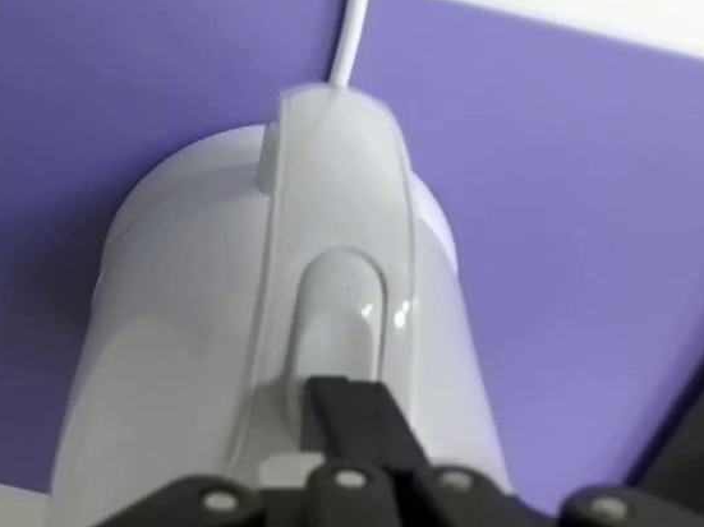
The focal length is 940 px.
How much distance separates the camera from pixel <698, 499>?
430 millimetres
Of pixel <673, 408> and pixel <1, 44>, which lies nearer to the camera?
pixel <1, 44>
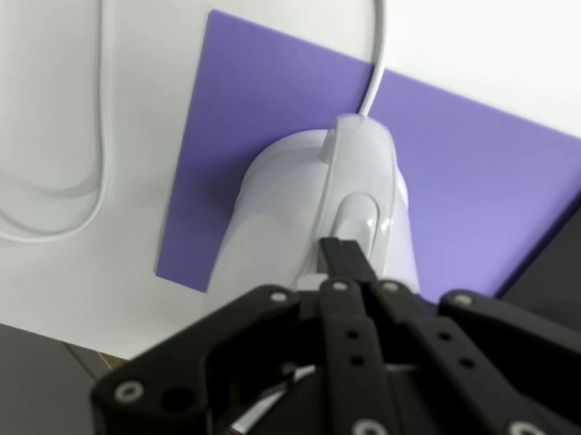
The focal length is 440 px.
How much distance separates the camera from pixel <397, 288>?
129 millimetres
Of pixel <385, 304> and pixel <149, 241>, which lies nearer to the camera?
pixel <385, 304>
